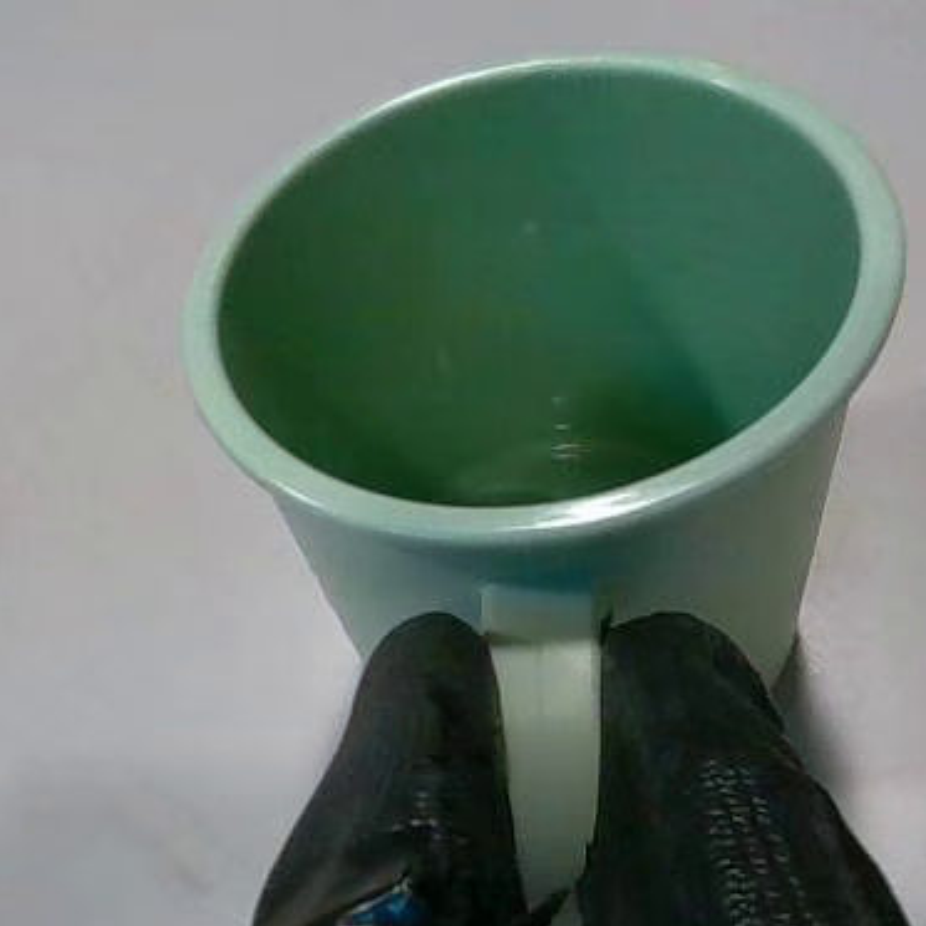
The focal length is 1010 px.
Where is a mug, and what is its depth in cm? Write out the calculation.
Position in the image: (534, 341)
Edge pixels: (406, 96), (786, 655)
Size in pixels = sqrt((786 - 406)^2 + (655 - 96)^2) = 676 px
True size ≈ 10.1 cm
Distance = focal length * true size / size in pixels = 1010 * 10.1 / 676 = 15.1 cm
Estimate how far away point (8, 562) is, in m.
0.222
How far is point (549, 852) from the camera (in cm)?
7.9
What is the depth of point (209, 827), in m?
0.181
